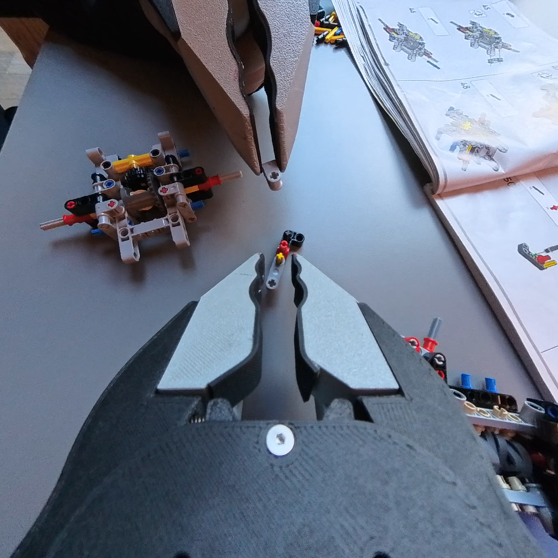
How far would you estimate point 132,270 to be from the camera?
15.9 centimetres

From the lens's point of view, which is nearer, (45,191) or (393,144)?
(45,191)

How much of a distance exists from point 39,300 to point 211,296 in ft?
0.441

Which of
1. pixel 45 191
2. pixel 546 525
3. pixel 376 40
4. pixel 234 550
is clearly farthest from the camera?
pixel 376 40

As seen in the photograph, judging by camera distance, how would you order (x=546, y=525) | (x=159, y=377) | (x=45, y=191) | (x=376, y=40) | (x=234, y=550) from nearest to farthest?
(x=234, y=550)
(x=159, y=377)
(x=546, y=525)
(x=45, y=191)
(x=376, y=40)

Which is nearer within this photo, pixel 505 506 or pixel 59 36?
pixel 505 506

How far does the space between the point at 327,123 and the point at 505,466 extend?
25.6cm

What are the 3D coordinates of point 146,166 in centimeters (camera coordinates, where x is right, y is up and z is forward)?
(-9.2, 7.8, 16.2)

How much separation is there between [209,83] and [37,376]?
185mm

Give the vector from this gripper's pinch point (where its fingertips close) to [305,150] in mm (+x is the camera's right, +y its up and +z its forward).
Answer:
(22, 95, 46)

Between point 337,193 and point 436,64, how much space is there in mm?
184

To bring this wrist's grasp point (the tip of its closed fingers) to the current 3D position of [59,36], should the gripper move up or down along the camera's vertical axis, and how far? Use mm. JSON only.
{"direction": "up", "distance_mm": 218}

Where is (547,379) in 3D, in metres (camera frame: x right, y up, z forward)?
(0.167, -0.063, 0.146)

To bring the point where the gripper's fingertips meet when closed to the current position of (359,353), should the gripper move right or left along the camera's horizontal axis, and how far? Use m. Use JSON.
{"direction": "right", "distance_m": 0.026}

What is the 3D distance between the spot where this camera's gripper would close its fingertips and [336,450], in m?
0.116

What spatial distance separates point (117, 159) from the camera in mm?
167

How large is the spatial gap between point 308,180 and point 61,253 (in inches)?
7.33

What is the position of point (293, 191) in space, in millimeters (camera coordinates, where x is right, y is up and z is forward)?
(12, 70, 186)

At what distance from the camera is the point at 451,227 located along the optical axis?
7.04 inches

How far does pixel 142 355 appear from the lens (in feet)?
0.237

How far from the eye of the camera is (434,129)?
0.195 metres

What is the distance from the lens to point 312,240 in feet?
0.569

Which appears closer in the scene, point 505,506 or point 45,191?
point 505,506

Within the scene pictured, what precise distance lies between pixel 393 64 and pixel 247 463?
1.064ft

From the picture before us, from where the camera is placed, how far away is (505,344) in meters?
0.157

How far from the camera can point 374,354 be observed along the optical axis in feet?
0.242

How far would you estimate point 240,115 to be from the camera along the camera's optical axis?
11.1 centimetres
